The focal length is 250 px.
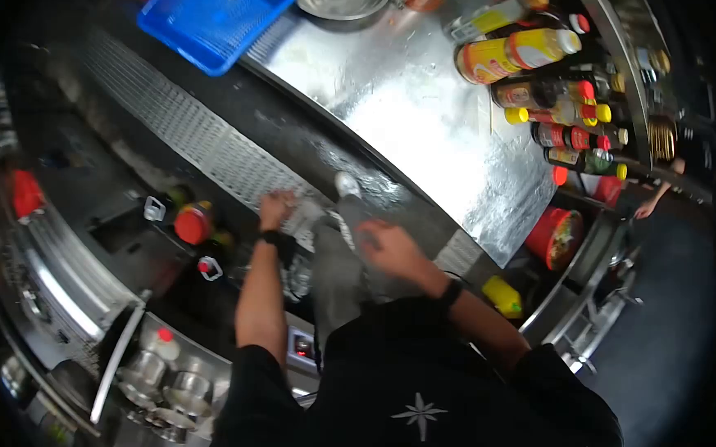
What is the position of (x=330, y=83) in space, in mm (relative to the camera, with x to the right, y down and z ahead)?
(-46, -238, 379)

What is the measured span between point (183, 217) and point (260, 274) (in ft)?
2.567

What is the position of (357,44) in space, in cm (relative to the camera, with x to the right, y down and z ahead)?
(0.2, -31.8, 36.6)

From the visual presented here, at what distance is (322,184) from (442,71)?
879mm

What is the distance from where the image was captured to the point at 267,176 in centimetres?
118.0

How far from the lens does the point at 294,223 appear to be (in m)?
1.333

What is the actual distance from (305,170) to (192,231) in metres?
0.605

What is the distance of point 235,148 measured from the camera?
108.7 cm

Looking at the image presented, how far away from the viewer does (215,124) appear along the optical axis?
1.019m

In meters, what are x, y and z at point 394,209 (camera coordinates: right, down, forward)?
(0.189, -0.073, 1.306)

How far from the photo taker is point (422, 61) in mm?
395

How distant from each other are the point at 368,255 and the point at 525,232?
46.4cm

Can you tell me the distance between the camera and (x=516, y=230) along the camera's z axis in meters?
0.564

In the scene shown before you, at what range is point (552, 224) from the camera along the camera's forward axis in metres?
1.210

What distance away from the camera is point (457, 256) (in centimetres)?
156.0

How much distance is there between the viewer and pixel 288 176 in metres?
1.194

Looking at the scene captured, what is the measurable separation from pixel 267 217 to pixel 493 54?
530 millimetres
